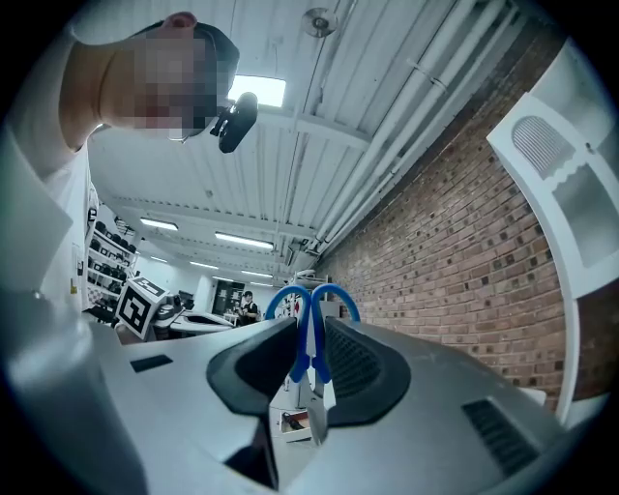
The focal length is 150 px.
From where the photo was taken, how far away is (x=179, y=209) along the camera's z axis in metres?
2.39

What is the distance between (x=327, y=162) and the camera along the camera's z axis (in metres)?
1.61

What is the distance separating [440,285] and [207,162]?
280.7 centimetres

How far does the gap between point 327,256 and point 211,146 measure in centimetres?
273.1

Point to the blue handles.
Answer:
(319,317)

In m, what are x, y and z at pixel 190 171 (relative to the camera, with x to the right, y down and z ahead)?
(-1.842, -1.145, 1.707)

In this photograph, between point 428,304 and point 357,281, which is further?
point 357,281

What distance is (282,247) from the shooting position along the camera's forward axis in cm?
374.8

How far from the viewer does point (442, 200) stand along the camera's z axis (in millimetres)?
807

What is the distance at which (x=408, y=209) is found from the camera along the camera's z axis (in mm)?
1134

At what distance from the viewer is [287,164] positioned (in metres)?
1.65

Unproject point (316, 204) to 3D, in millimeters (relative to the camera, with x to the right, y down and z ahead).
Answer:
(90, -677, 2289)

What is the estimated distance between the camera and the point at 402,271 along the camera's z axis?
1.11m

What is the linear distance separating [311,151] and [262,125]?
0.61 metres

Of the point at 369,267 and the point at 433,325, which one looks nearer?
the point at 433,325

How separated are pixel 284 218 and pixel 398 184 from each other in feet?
6.37

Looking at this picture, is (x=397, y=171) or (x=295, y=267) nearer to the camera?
(x=397, y=171)

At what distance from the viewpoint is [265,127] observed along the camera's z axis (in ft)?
4.11
